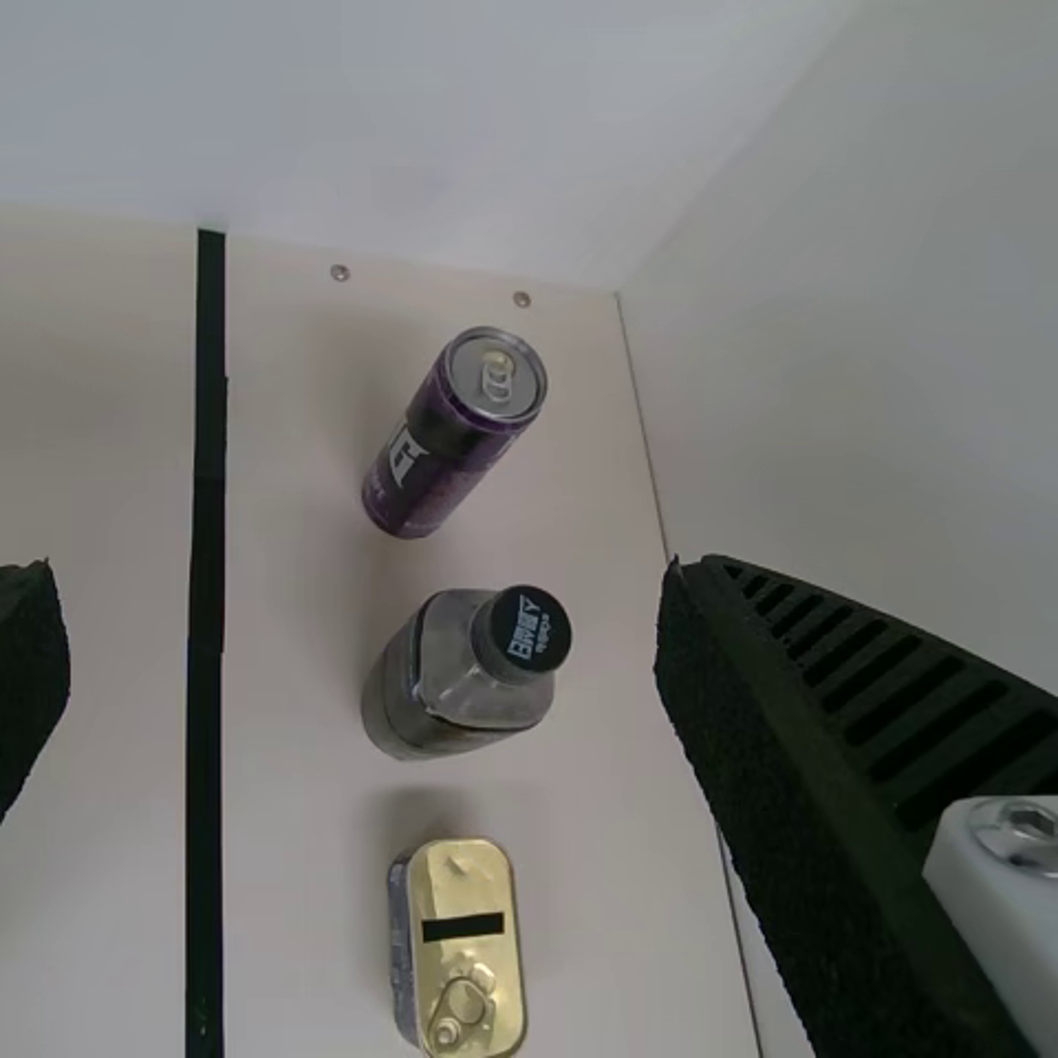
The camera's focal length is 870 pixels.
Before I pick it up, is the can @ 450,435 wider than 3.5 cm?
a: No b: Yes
b
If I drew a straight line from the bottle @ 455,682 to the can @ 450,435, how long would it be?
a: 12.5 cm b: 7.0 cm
a
